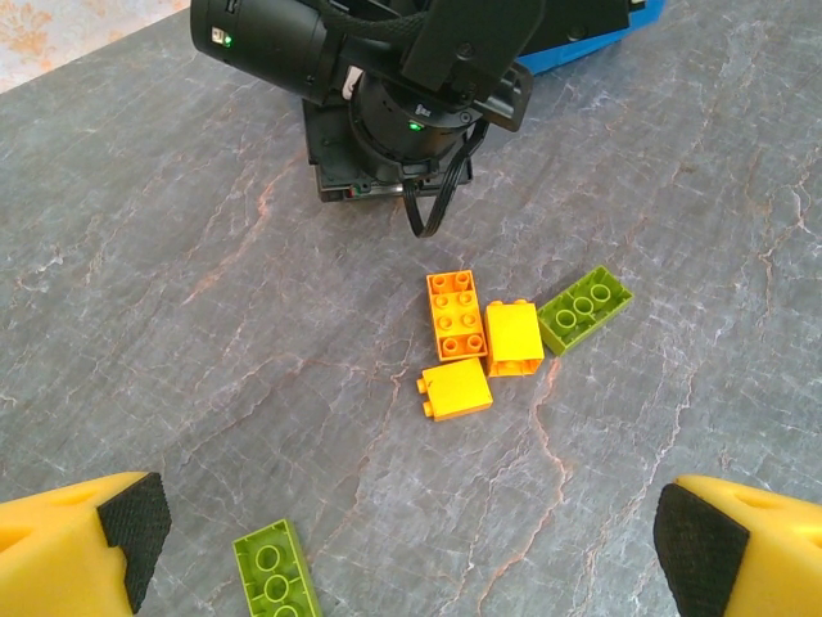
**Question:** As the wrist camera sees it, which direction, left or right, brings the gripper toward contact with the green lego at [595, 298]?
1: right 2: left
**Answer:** 1: right

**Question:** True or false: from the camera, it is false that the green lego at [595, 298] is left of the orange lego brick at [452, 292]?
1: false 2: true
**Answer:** 2: true

